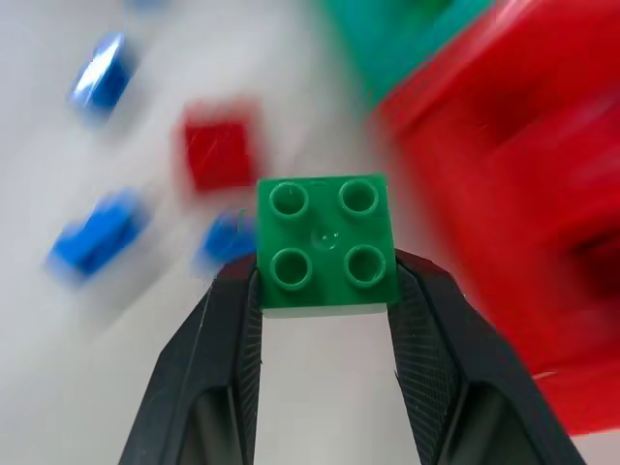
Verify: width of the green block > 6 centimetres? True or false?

false

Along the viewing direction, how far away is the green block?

8.7 centimetres

